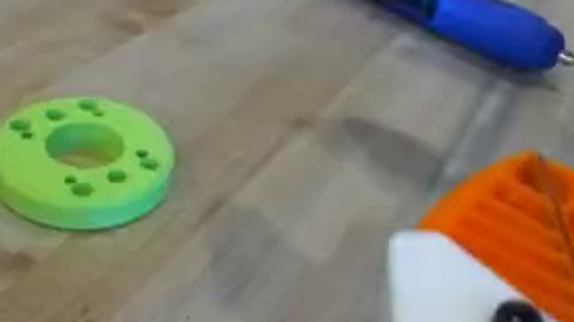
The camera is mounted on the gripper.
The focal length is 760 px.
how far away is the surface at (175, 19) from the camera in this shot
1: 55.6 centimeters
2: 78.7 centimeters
1

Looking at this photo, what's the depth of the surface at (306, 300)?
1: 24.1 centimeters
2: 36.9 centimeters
2

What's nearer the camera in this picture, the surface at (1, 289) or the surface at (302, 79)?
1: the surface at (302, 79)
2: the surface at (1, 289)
2

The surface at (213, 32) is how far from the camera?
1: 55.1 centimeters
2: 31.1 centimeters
1

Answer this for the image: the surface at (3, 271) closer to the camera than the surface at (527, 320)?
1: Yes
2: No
2

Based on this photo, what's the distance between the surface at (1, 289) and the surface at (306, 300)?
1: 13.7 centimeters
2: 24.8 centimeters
1

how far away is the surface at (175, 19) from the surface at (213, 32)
2.9 centimeters.

